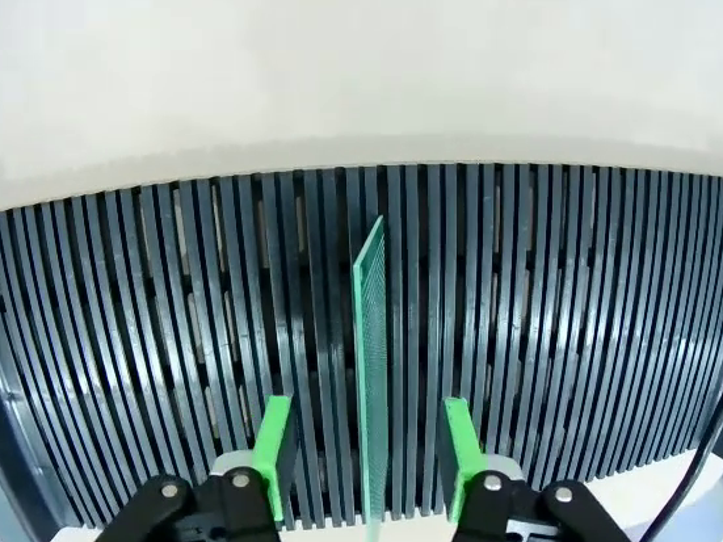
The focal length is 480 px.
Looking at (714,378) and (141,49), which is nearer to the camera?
(141,49)

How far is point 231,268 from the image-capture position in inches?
7.12

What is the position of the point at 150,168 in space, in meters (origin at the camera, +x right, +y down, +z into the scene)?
(-0.090, -0.045, 0.185)

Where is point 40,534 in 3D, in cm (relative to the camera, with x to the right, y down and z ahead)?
(-17.6, 14.1, 18.2)

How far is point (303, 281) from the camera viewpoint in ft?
0.626

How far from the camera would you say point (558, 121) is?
0.201 metres

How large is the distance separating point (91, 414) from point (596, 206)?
253 mm

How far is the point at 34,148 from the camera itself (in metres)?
0.174

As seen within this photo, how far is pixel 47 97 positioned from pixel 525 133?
8.61 inches

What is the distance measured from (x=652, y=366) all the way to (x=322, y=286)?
18.5 cm

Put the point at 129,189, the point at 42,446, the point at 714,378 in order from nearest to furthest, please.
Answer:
the point at 129,189, the point at 42,446, the point at 714,378

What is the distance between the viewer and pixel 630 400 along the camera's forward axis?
225mm

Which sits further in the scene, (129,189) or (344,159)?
(344,159)

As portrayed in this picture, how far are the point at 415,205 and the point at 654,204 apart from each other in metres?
0.120

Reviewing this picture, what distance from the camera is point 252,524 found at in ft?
0.275

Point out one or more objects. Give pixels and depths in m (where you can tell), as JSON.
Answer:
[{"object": "board", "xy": [370, 306]}, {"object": "rack", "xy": [138, 358], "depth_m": 0.185}]

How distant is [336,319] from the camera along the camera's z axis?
19.3 cm

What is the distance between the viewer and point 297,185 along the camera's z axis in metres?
0.180
